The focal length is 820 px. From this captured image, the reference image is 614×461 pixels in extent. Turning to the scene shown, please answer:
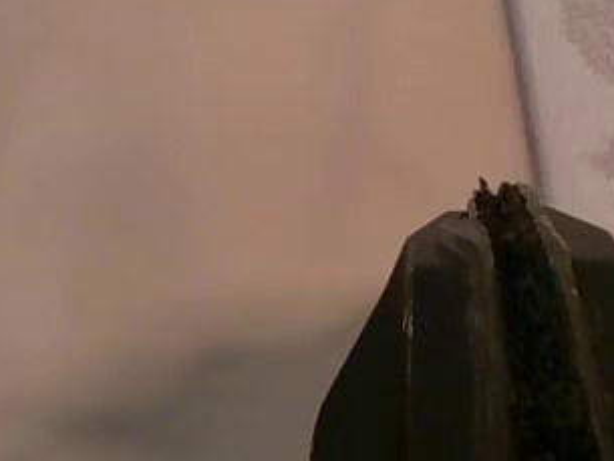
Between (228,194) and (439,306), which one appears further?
(228,194)

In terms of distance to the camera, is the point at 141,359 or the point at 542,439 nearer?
the point at 542,439

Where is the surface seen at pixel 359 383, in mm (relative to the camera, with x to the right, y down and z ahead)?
(5, 13, 71)

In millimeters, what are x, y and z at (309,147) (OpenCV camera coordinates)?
(1, -22, 218)

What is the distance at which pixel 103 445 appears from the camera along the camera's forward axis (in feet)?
0.655

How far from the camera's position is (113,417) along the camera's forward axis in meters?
0.201

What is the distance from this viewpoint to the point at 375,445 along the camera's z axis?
6.5cm

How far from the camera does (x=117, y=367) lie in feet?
0.675

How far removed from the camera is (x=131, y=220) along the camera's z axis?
0.722 feet

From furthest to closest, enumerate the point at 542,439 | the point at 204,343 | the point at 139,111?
the point at 139,111
the point at 204,343
the point at 542,439

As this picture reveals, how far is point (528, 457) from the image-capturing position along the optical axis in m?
0.063

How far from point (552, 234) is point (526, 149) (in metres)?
0.131

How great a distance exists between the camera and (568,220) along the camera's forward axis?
87mm

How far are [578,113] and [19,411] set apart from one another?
157mm

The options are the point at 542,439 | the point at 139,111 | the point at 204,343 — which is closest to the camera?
the point at 542,439

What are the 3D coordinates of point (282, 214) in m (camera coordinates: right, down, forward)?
(-0.006, -0.004, 0.212)

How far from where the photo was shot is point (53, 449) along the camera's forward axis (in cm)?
20.1

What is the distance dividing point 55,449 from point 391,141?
0.111 meters

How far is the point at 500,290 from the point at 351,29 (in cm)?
16.8

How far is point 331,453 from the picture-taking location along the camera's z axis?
0.066 metres

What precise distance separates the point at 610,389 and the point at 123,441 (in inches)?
6.12

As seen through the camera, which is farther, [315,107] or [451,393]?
[315,107]

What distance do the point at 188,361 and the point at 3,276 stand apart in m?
0.056
